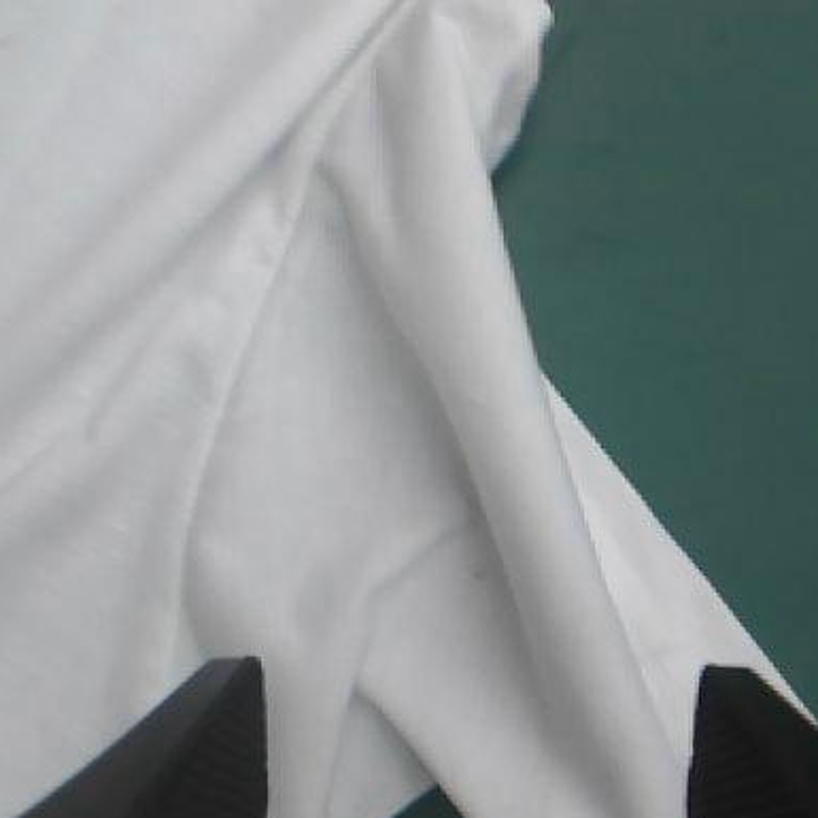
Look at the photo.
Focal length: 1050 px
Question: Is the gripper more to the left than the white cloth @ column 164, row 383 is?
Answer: no

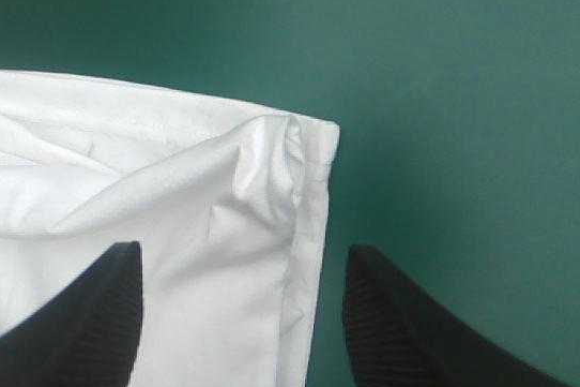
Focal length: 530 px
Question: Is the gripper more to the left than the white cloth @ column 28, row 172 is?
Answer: no

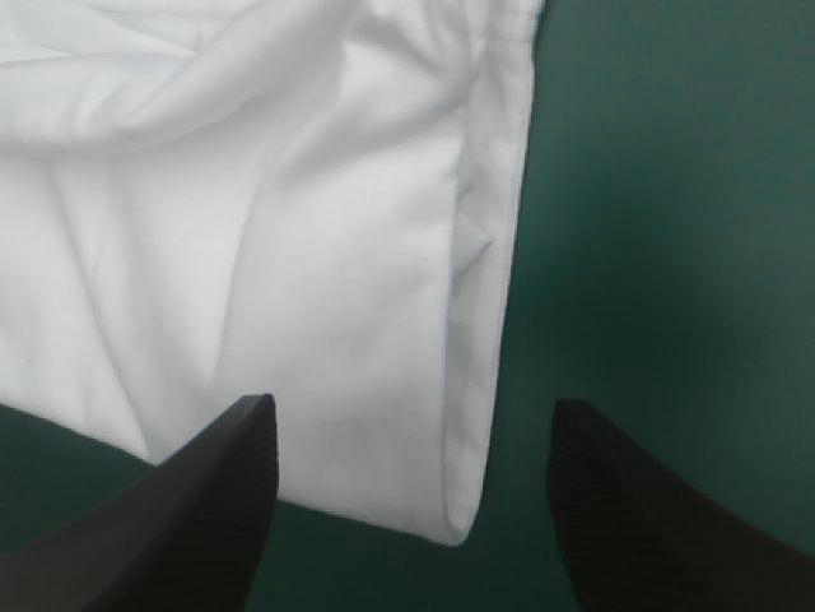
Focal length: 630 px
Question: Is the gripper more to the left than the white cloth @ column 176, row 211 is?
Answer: no

